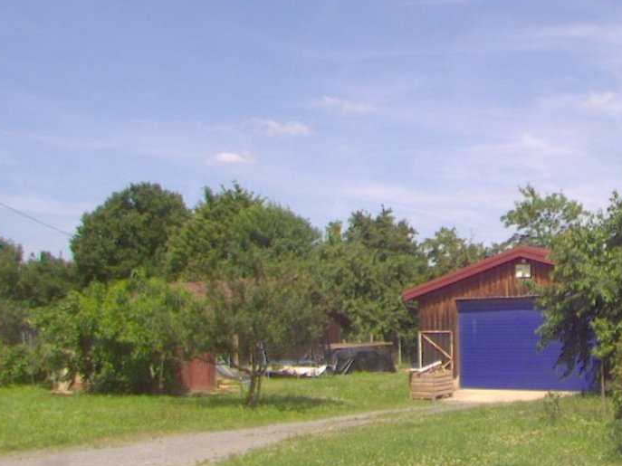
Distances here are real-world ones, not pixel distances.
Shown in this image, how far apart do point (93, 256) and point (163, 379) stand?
40.0 metres

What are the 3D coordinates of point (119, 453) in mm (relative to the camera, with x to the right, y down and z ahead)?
(-3258, 3704, 16161)

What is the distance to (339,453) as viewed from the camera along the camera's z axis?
1302 cm

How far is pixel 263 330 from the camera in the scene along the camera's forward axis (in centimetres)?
2531

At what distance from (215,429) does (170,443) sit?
2.84 m

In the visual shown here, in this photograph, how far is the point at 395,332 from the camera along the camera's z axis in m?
50.9

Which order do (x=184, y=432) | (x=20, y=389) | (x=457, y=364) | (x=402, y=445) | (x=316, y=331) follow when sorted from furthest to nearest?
(x=457, y=364)
(x=20, y=389)
(x=316, y=331)
(x=184, y=432)
(x=402, y=445)

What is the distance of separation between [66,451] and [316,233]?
149 feet

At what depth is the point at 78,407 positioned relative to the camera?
911 inches

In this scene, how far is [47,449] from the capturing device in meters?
17.3

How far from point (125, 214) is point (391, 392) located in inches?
1622

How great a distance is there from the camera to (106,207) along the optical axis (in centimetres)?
7169

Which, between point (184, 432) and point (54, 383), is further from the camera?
point (54, 383)

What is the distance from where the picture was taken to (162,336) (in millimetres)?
24171

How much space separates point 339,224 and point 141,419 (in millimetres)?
53042

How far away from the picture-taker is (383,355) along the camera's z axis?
1789 inches

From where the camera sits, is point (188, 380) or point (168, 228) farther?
point (168, 228)

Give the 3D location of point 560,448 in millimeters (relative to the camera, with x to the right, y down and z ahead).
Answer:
(3762, 3133, 12943)

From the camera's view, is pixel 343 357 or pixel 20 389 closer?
pixel 20 389

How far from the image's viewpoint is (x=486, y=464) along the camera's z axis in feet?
36.9

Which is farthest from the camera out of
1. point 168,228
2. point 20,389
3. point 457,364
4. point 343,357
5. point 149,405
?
point 168,228

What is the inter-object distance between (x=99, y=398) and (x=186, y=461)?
37.2 ft

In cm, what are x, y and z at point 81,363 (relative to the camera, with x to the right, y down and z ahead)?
(-699, 399, 2964)
